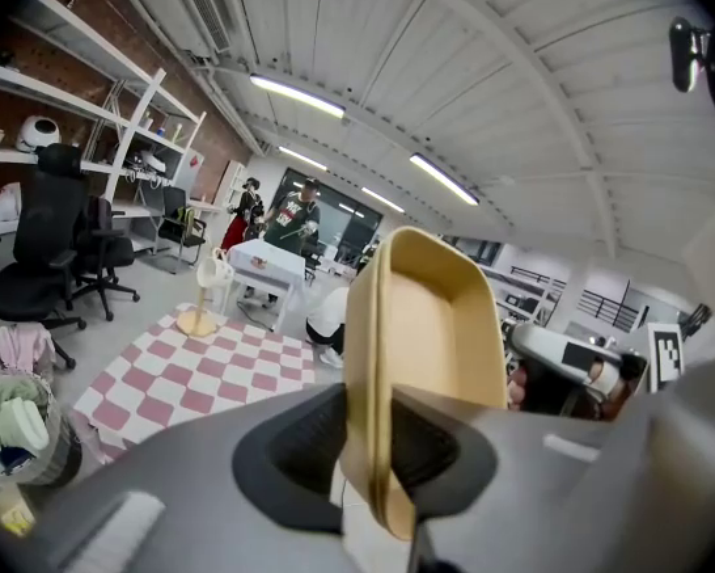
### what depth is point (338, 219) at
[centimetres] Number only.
496.3

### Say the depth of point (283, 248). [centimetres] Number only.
216.4

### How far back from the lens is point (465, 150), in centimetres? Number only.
204.2

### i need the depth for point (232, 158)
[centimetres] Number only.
386.5

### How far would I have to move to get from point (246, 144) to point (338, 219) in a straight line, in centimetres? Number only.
327.1

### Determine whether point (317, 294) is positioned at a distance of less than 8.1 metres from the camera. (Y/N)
Y

